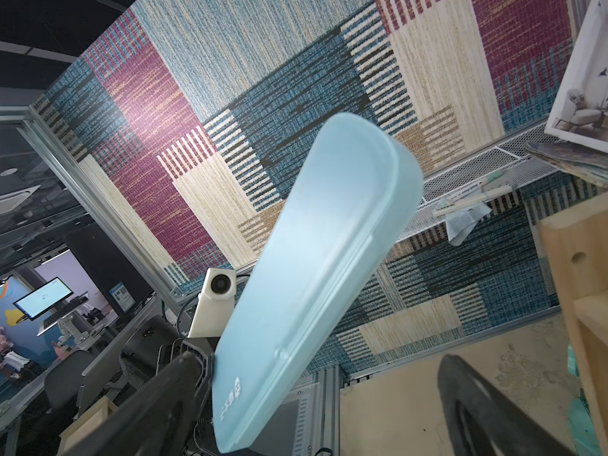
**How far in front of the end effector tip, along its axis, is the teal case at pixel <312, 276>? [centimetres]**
4.4 cm

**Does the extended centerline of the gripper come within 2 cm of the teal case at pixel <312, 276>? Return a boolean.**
true

